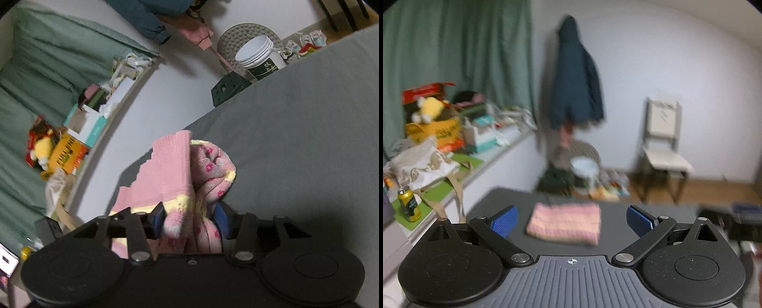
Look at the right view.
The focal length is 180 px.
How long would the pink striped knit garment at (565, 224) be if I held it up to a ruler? ~27.4cm
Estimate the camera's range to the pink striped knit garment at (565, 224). ~64.7cm
